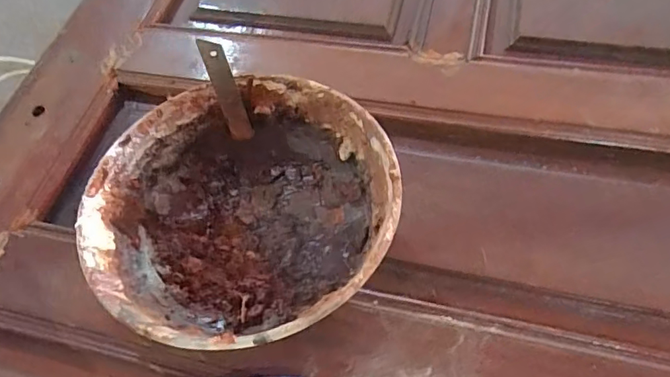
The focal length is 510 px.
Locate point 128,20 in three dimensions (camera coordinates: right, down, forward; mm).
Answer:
(-232, -189, 562)

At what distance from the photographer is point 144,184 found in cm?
39.3

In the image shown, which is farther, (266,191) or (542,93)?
(542,93)

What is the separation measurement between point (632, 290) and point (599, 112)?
150 millimetres

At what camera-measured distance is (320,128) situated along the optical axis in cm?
40.6

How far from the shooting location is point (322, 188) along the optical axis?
397 mm

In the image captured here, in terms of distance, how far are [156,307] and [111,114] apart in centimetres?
24.1

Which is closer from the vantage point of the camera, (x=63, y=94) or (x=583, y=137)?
(x=583, y=137)

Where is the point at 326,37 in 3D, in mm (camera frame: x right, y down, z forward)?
(-9, -154, 517)

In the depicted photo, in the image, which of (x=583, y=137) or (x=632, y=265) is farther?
(x=583, y=137)

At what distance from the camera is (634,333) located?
1.145 feet

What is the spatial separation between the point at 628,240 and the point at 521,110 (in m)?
0.132

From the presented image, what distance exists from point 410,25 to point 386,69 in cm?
7.3

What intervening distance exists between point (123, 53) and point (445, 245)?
0.376 m

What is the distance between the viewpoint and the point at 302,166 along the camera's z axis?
40.8 cm

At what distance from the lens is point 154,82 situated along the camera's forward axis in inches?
20.00

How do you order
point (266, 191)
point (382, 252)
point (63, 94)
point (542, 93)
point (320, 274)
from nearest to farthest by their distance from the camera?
point (382, 252) → point (320, 274) → point (266, 191) → point (542, 93) → point (63, 94)

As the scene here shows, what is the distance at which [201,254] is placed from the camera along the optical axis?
385 mm

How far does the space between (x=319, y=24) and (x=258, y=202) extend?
0.228 m

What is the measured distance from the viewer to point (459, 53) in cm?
48.4

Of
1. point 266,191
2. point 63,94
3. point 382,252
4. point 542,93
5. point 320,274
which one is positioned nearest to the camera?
point 382,252

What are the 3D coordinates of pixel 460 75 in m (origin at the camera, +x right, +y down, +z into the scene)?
(0.115, -0.104, 0.474)

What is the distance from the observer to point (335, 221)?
381mm
